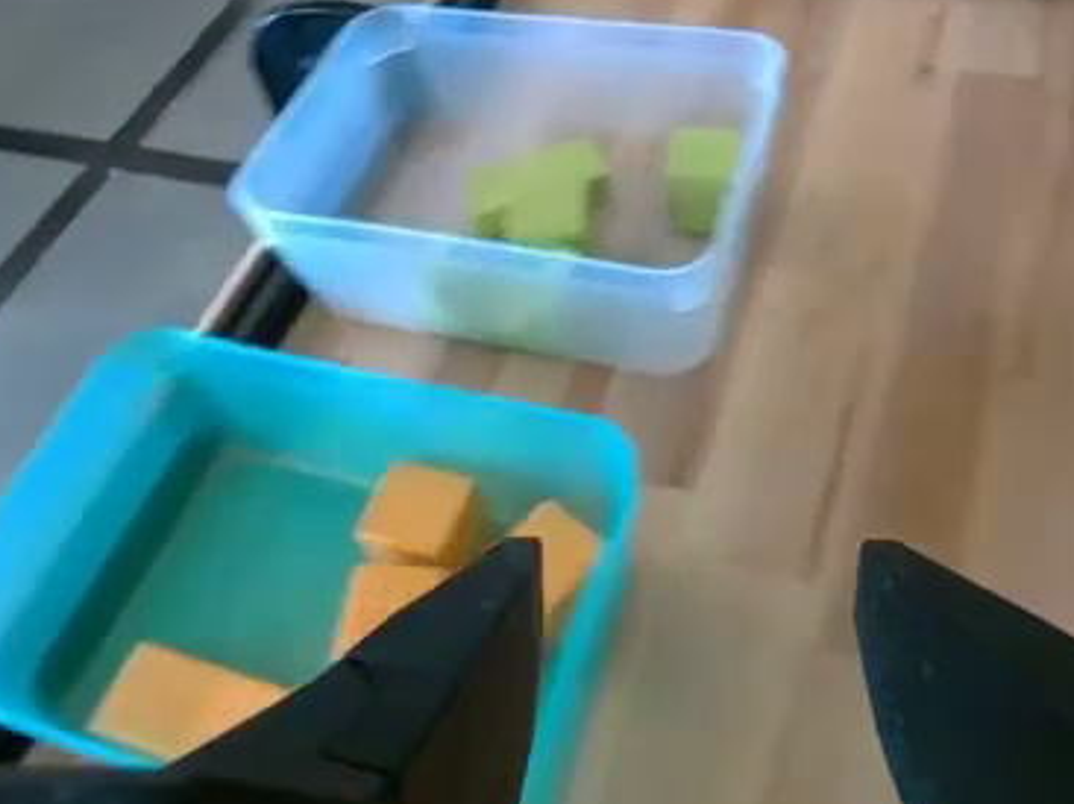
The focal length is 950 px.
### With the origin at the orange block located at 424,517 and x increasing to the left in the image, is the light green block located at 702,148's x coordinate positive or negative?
negative

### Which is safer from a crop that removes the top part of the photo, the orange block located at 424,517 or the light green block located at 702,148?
the orange block

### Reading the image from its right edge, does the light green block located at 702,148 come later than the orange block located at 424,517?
no

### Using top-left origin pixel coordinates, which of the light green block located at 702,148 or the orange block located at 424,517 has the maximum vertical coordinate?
the orange block

